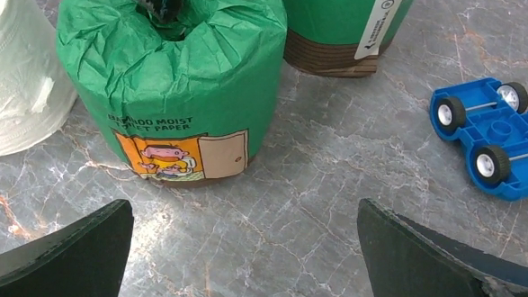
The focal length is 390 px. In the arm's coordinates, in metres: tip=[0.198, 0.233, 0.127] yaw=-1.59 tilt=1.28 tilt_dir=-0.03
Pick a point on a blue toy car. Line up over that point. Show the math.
Blue toy car: pixel (521, 156)
Spot straight below the gripper: (244, 257)
Gap right in the picture: about 0.178 m
Gap up in the picture: about 0.057 m
Picture right, in the arm's axes = (cos(yaw), sin(yaw)) = (cos(-1.59), sin(-1.59)) = (-0.019, -1.000)
Picture up, in the arm's axes = (-sin(yaw), cos(yaw)) = (1.000, -0.019)
Move = gap right * picture right + gap up * picture up = 0.178 * (-0.019, -1.000) + 0.057 * (1.000, -0.019) = (0.054, -0.179) m
Goal = tip + move = (0.198, 0.233) + (0.054, -0.179) = (0.252, 0.054) m
Distance to move = sqrt(0.054^2 + (-0.179)^2) = 0.187 m
Already lined up (within 0.02 m)? 0.187 >= 0.02, so no
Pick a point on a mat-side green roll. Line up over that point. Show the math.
Mat-side green roll: pixel (177, 82)
Spot straight below the gripper: (244, 257)
Gap right in the picture: about -0.029 m
Gap up in the picture: about 0.054 m
Picture right, in the arm's axes = (cos(yaw), sin(yaw)) = (cos(-1.59), sin(-1.59)) = (-0.019, -1.000)
Picture up, in the arm's axes = (-sin(yaw), cos(yaw)) = (1.000, -0.019)
Move = gap right * picture right + gap up * picture up = -0.029 * (-0.019, -1.000) + 0.054 * (1.000, -0.019) = (0.055, 0.028) m
Goal = tip + move = (0.198, 0.233) + (0.055, 0.028) = (0.253, 0.261) m
Distance to move = sqrt(0.055^2 + 0.028^2) = 0.062 m
Already lined up (within 0.02 m)? 0.062 >= 0.02, so no
